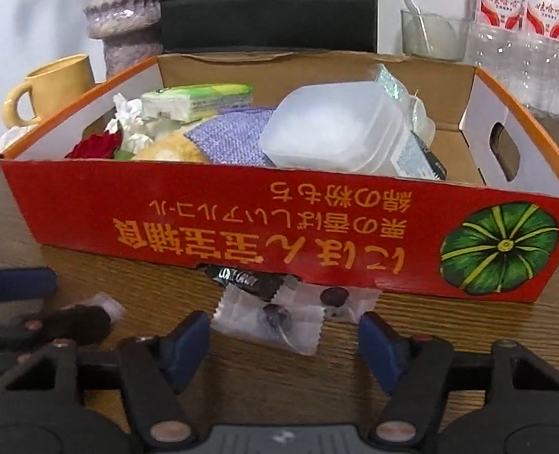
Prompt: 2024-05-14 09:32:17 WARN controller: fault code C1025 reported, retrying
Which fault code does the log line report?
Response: The log line reports fault code C1025.

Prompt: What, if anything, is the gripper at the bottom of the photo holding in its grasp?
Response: Nothing

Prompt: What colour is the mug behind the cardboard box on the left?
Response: Yellow

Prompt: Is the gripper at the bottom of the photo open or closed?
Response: The gripper is open.

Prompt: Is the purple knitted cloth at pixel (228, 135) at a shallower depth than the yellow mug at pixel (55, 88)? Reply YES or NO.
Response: YES.

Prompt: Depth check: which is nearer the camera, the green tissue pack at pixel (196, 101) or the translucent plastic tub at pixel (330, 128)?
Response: The translucent plastic tub.

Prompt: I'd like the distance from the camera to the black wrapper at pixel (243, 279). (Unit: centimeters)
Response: 19.5 cm.

